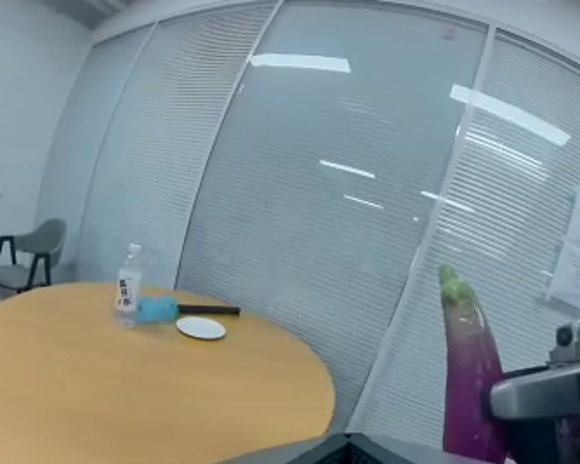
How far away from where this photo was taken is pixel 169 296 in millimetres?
1043

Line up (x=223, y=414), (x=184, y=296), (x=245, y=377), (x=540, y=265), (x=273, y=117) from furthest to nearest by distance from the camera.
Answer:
(x=273, y=117), (x=184, y=296), (x=540, y=265), (x=245, y=377), (x=223, y=414)

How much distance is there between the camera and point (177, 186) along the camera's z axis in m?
1.422

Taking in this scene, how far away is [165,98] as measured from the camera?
1586 mm

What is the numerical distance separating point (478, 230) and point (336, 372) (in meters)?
0.829

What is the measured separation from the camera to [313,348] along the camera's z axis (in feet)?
3.383

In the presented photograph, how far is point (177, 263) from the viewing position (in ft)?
4.454

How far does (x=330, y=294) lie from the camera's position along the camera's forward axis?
3.404 feet

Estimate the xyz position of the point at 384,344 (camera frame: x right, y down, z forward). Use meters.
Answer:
(0.368, 0.438, 0.916)

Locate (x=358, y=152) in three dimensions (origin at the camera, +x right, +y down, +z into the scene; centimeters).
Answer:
(27.2, -33.9, 108.3)

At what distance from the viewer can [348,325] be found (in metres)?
0.990

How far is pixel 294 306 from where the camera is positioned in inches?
42.97

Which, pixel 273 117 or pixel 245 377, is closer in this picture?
pixel 245 377

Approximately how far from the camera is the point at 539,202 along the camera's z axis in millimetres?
775

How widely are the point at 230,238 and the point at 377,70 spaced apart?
1.011 metres

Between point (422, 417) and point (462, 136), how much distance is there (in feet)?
3.905

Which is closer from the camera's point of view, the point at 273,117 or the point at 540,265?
the point at 540,265

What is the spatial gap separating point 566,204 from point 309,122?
1.140 metres

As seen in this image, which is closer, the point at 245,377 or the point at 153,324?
the point at 245,377

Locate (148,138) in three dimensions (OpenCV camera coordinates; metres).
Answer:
(-0.855, -0.589, 1.586)

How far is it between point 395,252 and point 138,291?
876 millimetres

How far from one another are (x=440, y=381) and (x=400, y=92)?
4.033 ft

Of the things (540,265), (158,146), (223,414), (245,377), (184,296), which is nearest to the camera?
(223,414)
